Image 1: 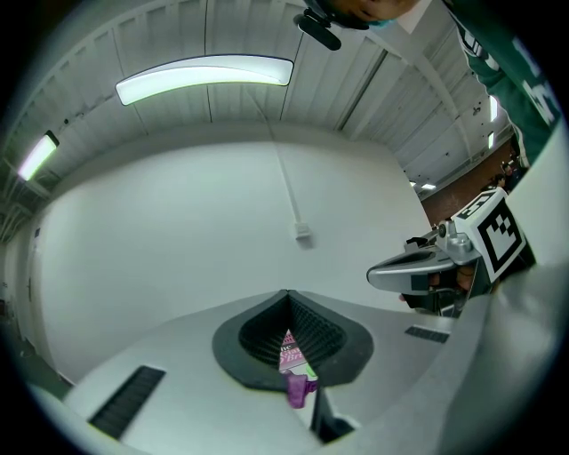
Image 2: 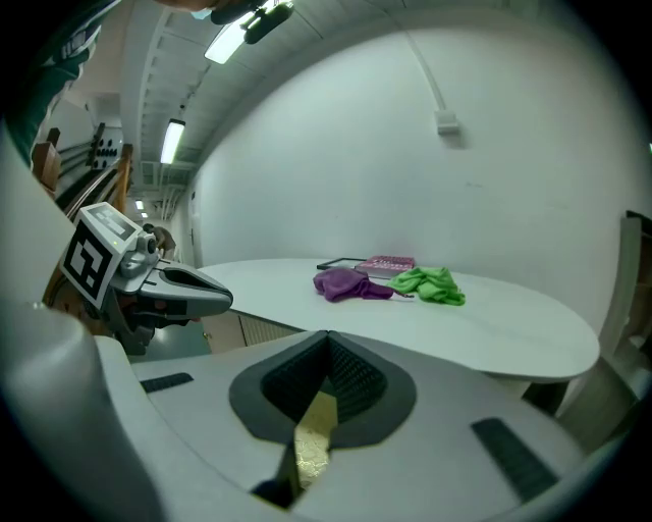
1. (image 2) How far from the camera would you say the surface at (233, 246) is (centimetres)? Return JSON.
{"estimate_cm": 137}
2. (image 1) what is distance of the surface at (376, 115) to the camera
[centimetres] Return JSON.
{"estimate_cm": 129}
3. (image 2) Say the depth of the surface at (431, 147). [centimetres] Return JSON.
{"estimate_cm": 46}
